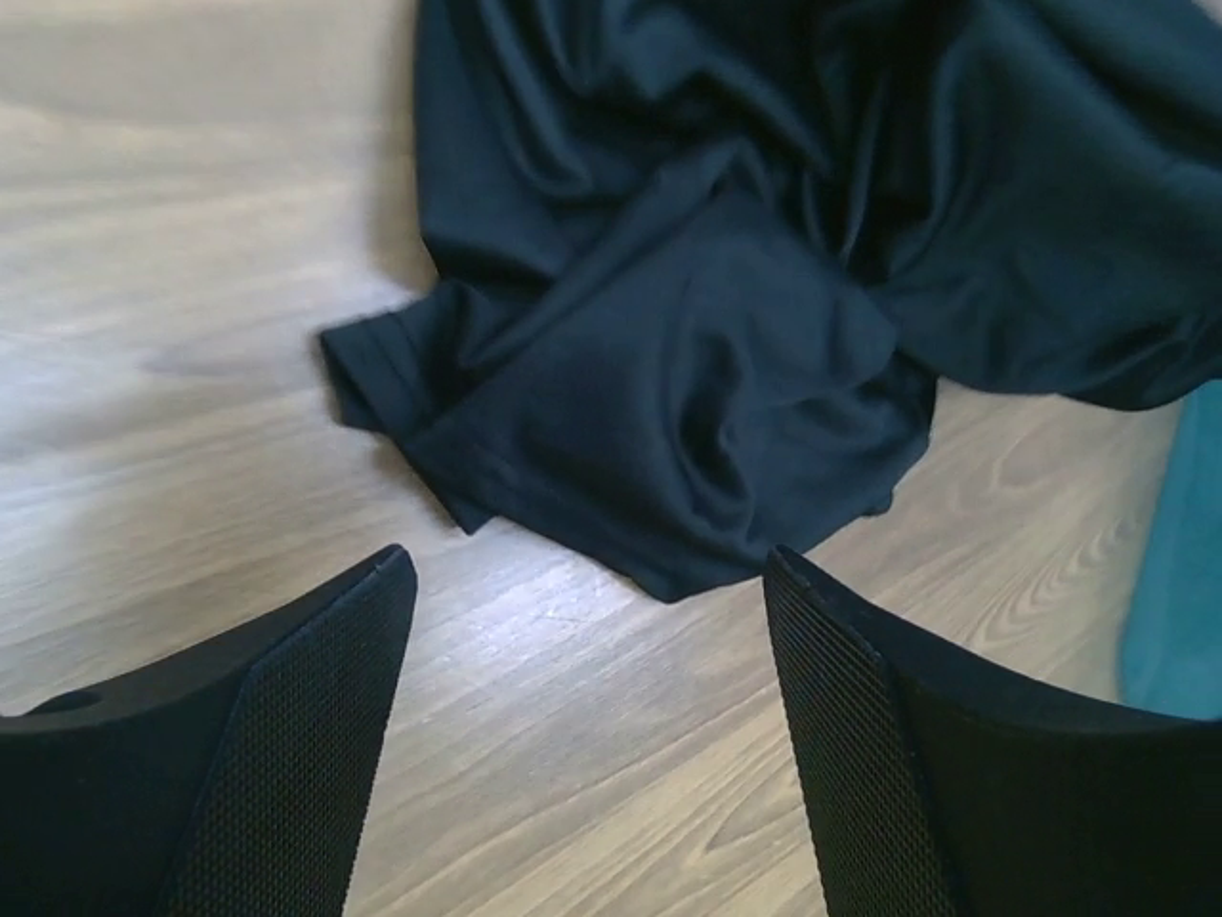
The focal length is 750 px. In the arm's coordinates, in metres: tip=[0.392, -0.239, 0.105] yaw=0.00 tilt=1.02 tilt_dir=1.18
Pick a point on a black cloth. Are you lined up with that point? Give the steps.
Black cloth: at (722, 228)
Spot straight below the gripper: (447, 539)
Offset right in the picture ≈ 0.064 m
Offset up in the picture ≈ 0.089 m
Picture right, in the arm's axes = (cos(yaw), sin(yaw)) = (cos(0.00), sin(0.00)) = (1.000, 0.000)
Picture up, in the arm's axes = (-sin(yaw), cos(yaw)) = (0.000, 1.000)
Move = offset right * picture right + offset up * picture up = 0.064 * (1.000, 0.000) + 0.089 * (0.000, 1.000) = (0.064, 0.089) m
Target = tip + move = (0.392, -0.239) + (0.064, 0.089) = (0.456, -0.150) m
Length of the move = sqrt(0.064^2 + 0.089^2) = 0.110 m
Lined up (within 0.02 m)? 0.110 >= 0.02, so no
